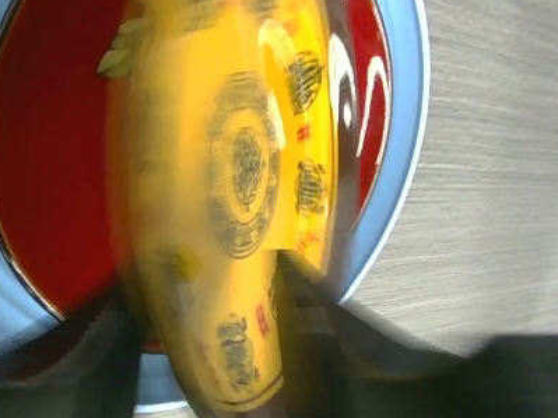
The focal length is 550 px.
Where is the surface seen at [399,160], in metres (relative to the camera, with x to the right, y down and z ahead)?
(0.051, -0.021, 0.239)

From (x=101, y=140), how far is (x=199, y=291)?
6.8 cm

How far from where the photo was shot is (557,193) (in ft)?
1.298

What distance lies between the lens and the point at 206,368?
0.130 metres

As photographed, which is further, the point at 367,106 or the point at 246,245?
the point at 367,106

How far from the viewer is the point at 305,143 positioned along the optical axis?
15.2 centimetres

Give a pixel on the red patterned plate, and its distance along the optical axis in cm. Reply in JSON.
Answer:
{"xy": [52, 130], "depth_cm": 15.2}

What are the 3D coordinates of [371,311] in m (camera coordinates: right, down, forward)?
(0.049, 0.055, 0.305)

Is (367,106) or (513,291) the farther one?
(513,291)

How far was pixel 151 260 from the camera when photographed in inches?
4.70

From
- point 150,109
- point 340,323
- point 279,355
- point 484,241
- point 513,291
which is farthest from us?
point 513,291

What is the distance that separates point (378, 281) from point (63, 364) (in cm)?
24.4

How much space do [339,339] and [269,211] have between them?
0.056 m

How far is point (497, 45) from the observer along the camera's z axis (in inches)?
11.87

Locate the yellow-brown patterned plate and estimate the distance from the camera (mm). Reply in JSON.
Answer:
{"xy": [227, 158], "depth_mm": 126}

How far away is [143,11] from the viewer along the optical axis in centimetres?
16.1

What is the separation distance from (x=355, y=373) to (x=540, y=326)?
1.409 ft

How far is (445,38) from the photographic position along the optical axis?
27.3 centimetres

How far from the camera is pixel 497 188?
34.5 cm
